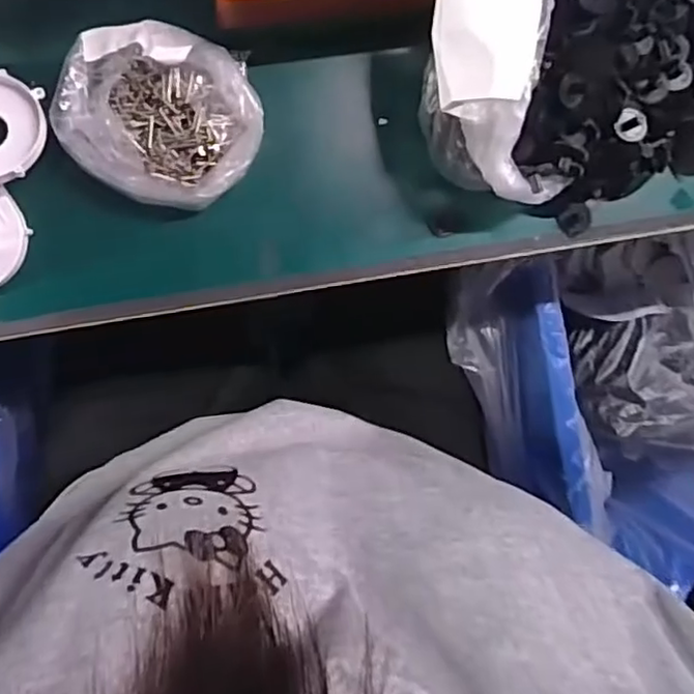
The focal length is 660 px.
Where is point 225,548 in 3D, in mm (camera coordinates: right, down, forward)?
(-51, 81, 284)

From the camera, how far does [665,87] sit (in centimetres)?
39.8

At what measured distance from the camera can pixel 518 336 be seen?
613 mm

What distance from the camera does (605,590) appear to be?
0.30m

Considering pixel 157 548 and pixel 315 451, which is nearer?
pixel 157 548

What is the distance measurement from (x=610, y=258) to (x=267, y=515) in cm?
62.7

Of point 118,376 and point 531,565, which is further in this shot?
point 118,376

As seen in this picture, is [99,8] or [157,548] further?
[99,8]

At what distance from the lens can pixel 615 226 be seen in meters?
0.42

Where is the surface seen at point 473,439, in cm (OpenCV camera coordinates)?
(11.4, 8.0, 64.1)

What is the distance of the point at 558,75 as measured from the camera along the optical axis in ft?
1.15

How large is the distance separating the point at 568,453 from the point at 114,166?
43.5cm

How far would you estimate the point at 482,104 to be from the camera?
0.32 m

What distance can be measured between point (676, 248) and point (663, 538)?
316 millimetres

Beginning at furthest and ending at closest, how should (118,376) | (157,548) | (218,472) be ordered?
(118,376), (218,472), (157,548)

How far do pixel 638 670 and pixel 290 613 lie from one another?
0.13 metres

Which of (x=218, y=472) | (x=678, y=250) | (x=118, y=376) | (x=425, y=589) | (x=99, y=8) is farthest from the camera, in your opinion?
(x=678, y=250)

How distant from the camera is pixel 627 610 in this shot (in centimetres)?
29.7

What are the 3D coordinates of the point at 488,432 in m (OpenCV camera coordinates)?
(0.126, 0.073, 0.637)

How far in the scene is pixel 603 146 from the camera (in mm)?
394

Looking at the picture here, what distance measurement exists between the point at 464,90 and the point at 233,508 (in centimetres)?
22.9

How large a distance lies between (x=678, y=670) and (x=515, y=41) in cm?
26.5

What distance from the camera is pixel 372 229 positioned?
400 millimetres
